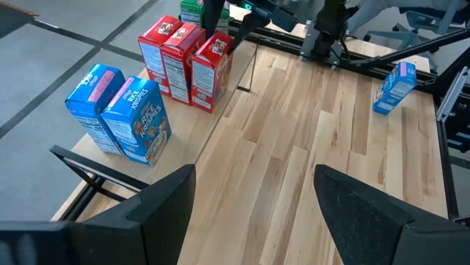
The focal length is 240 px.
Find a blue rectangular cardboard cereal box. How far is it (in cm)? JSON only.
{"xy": [90, 96], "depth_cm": 29.3}
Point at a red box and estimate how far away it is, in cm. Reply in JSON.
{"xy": [185, 41], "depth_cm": 36.4}
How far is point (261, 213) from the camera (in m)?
0.50
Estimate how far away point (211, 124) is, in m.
0.43
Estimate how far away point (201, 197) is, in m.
0.51
